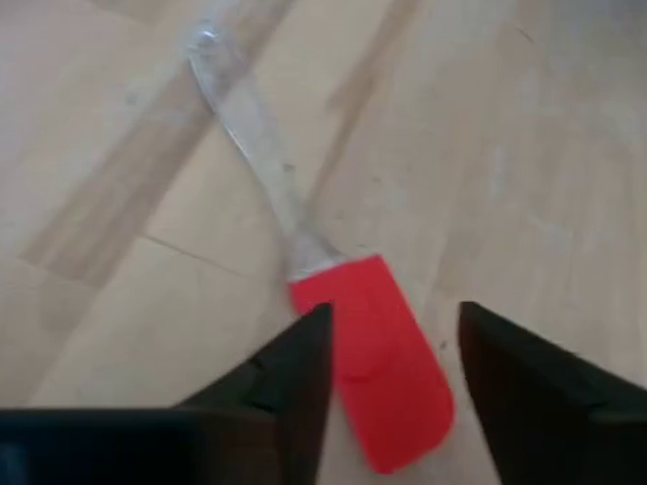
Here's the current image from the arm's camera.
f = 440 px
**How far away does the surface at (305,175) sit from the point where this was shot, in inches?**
The distance between the lens and the surface at (305,175) is 6.3 in.

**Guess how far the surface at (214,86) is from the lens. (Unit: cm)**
The surface at (214,86) has a depth from the camera of 17.1 cm.

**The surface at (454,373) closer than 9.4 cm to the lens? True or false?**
False.

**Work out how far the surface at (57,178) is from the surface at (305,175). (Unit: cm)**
Measured in 3D, the distance from the surface at (57,178) to the surface at (305,175) is 8.2 cm.

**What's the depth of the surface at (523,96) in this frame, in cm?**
The surface at (523,96) has a depth from the camera of 18.5 cm.

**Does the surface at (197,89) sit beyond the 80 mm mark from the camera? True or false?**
True.

